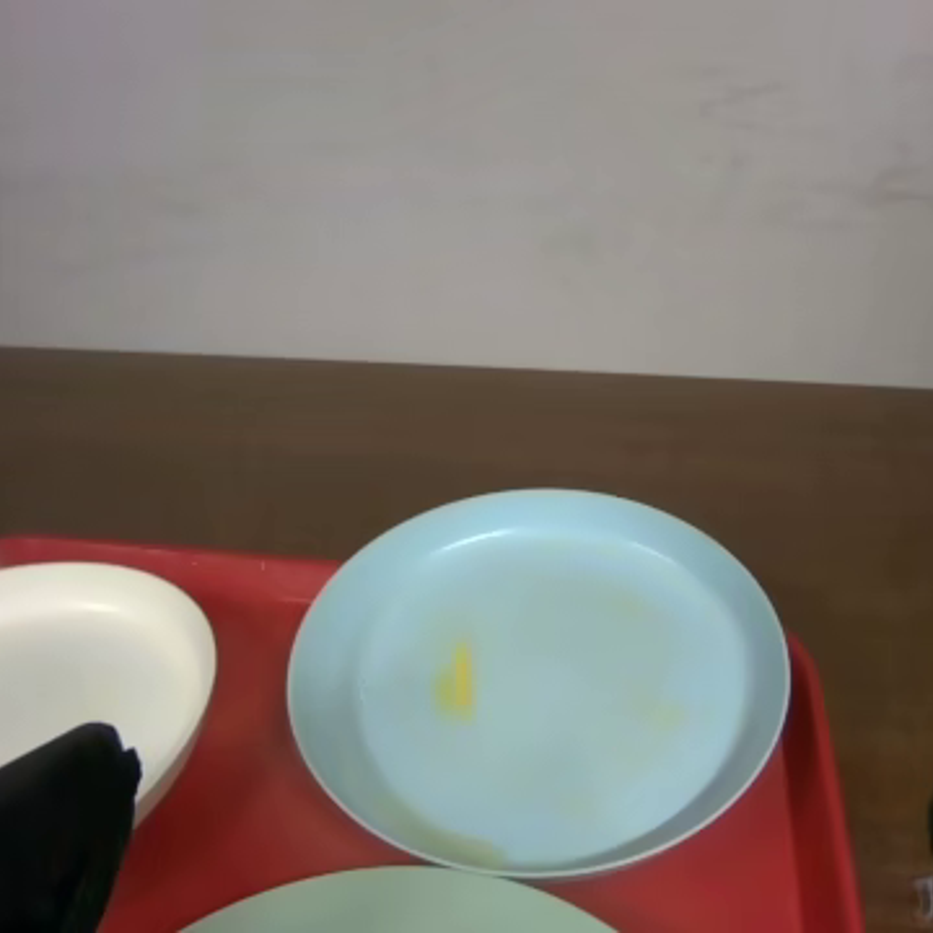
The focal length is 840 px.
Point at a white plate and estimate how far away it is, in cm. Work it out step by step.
Position in the image: (537, 677)
Edge pixels: (288, 682), (786, 682)
Apparent size = 786 − 288 = 498 px
Physical size ≈ 18.3 cm
Depth = focal length × physical size ÷ apparent size = 840 × 18.3 ÷ 498 = 30.9 cm
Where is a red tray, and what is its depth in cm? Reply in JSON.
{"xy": [242, 833], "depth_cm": 28.0}
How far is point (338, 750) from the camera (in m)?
0.300
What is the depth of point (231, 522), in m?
0.455
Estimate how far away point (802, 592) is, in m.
0.395
